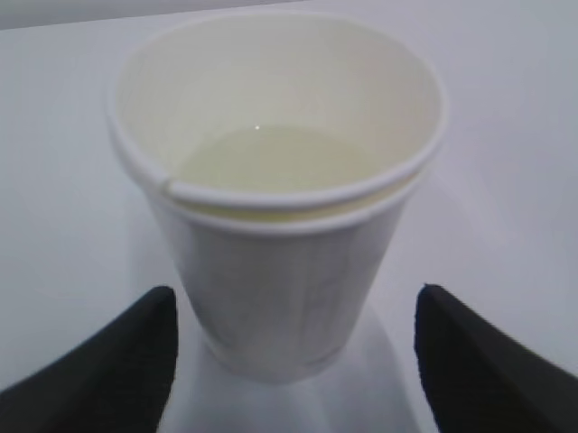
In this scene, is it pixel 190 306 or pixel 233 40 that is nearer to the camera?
pixel 233 40

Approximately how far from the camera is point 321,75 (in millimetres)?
129

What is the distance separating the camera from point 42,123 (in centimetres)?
23.9

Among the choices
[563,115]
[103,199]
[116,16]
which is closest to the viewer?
[103,199]

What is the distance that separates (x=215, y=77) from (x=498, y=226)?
5.36 inches

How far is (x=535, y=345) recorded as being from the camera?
0.151m

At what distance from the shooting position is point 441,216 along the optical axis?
0.194m

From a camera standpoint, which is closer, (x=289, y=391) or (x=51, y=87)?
(x=289, y=391)

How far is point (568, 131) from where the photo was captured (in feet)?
0.795

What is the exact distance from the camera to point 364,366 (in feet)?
0.473

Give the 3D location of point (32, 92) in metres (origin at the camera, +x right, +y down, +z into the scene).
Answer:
(-0.149, -0.064, 0.261)

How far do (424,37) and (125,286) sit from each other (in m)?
0.271

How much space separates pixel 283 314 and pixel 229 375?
4.9 centimetres

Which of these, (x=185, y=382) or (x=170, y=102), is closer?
(x=170, y=102)

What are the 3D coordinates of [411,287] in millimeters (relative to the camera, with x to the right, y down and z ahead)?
(46, 32, 167)

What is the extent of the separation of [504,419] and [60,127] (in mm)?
237

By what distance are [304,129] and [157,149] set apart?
46 mm

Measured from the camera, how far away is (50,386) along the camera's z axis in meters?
0.072

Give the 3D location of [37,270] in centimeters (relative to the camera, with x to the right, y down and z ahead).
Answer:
(-9.5, 2.6, 16.9)

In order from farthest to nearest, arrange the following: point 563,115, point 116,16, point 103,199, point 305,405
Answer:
point 116,16 > point 563,115 > point 103,199 > point 305,405

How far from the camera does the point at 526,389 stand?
0.237 ft

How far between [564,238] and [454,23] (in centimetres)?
22.0

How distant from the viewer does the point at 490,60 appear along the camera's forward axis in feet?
0.984
